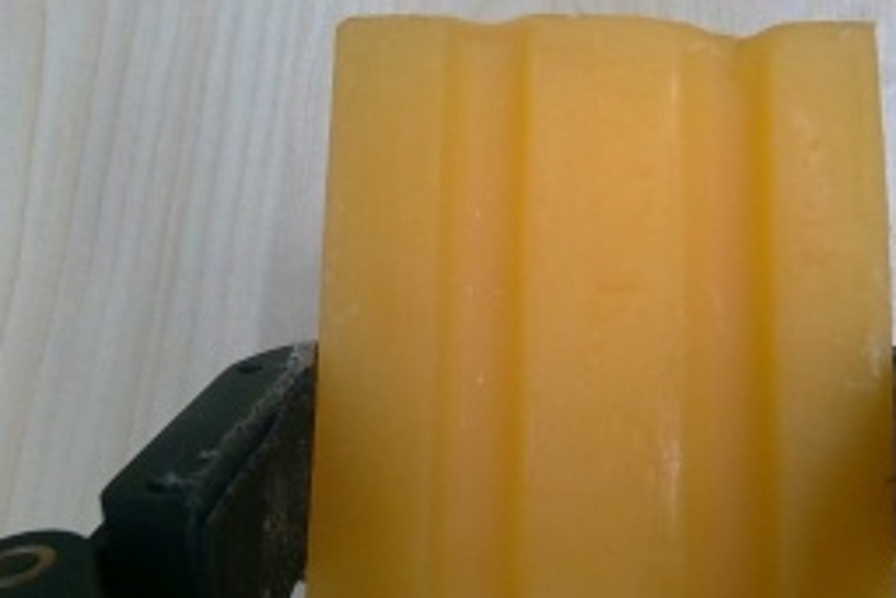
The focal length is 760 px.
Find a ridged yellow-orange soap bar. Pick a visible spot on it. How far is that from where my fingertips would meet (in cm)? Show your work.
Where the fingertips would meet: at (597, 386), depth ≈ 11.2 cm
Ridged yellow-orange soap bar: at (603, 561), depth ≈ 7.6 cm
Ahead = object depth - fingertip depth = 7.6 - 11.2 = -3.6 cm
Right of the fingertips ≈ -0.3 cm
Down from the fingertips ≈ 1.6 cm
Straight-line distance = √(ahead² + right² + down²) = √((-3.6)² + (-0.3)² + 1.6²) = 4.0 cm
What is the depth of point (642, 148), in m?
0.099
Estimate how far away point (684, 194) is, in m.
0.099
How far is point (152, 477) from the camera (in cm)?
6.5
